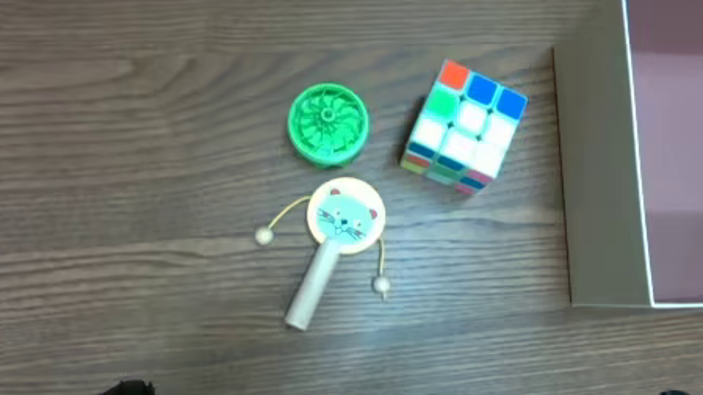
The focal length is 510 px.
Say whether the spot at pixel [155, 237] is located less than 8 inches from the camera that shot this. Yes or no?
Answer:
No
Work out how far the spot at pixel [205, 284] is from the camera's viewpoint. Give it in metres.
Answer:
0.330 metres from the camera.
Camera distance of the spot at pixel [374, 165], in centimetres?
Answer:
That's 34.9 centimetres.
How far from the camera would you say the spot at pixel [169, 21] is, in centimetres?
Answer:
36.5 centimetres from the camera.
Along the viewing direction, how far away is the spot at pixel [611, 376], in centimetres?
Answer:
It's about 32.5 centimetres away.
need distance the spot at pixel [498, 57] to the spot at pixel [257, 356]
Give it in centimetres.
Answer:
Somewhere around 26.7 centimetres.
